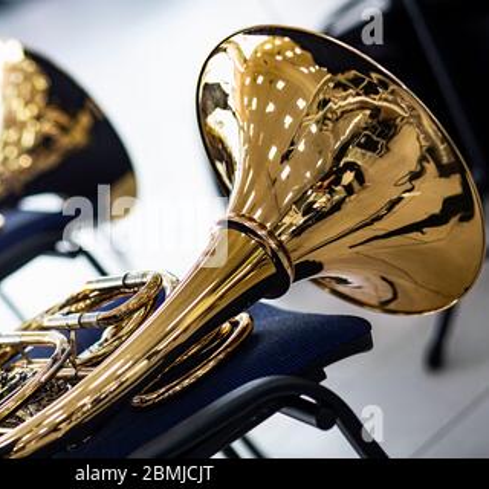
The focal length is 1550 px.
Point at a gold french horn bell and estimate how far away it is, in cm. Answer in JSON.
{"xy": [300, 210], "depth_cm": 140.7}
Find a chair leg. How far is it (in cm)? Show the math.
Position in the image: (353, 430)
Opposite edges: (329, 398), (376, 457)
Apparent span = sqrt((376 - 329)**2 + (457 - 398)**2) = 75 px
Actual span ~ 6.7 cm
Depth = focal length * actual span / apparent span = 1550 * 6.7 / 75 = 138.5 cm
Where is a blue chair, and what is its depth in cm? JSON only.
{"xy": [225, 396], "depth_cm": 129.2}
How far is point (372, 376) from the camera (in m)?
2.000
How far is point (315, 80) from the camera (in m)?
1.427
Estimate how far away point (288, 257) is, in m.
1.390
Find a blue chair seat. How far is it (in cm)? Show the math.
Position in the image: (243, 367)
Opposite edges: (60, 456), (359, 318)
Apparent span = sqrt((359 - 60)**2 + (456 - 318)**2) = 329 px
Actual span ~ 29.7 cm
Depth = focal length * actual span / apparent span = 1550 * 29.7 / 329 = 139.9 cm
